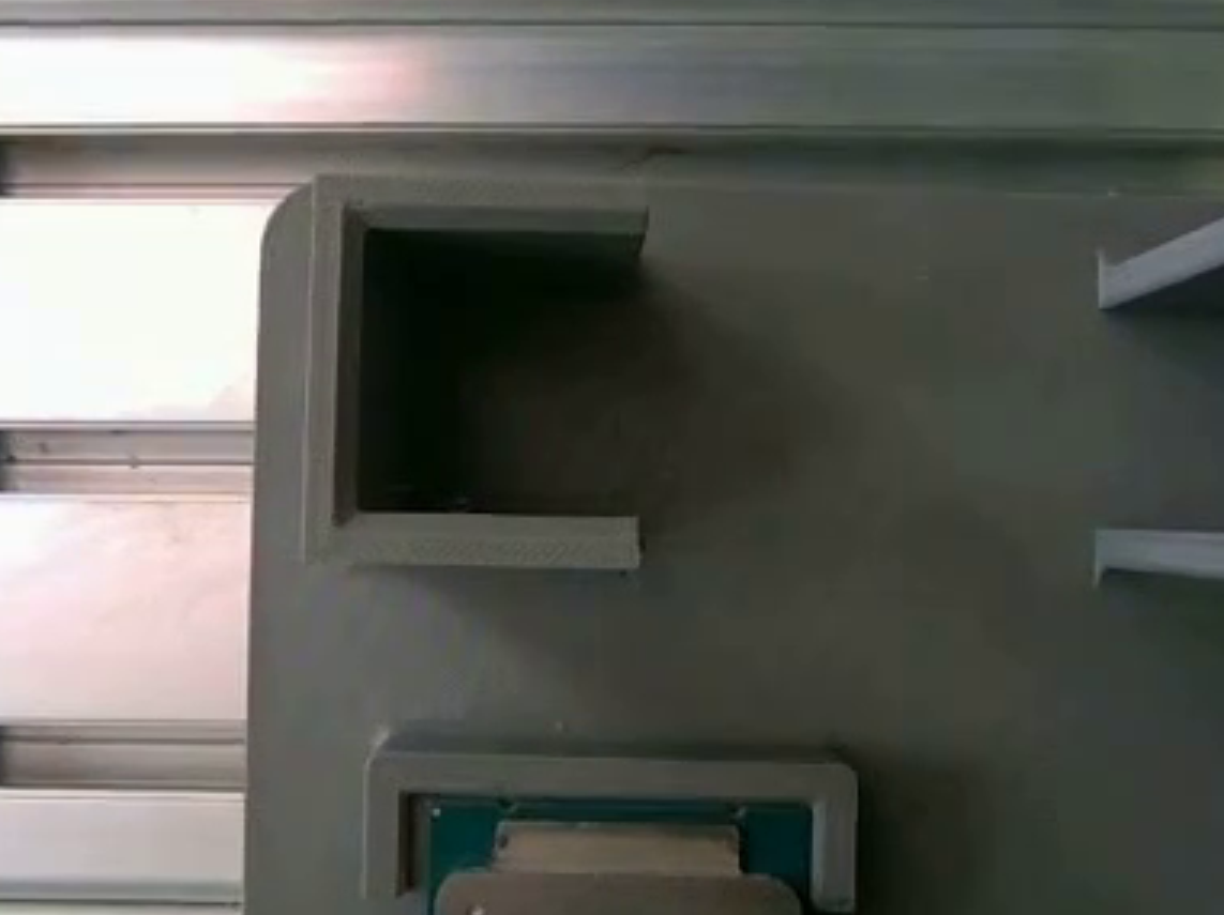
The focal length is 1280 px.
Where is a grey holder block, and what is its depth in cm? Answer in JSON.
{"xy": [438, 277], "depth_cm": 15.3}
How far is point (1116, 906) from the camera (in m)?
0.161
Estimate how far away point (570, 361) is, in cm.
16.3
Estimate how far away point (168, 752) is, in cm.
17.3
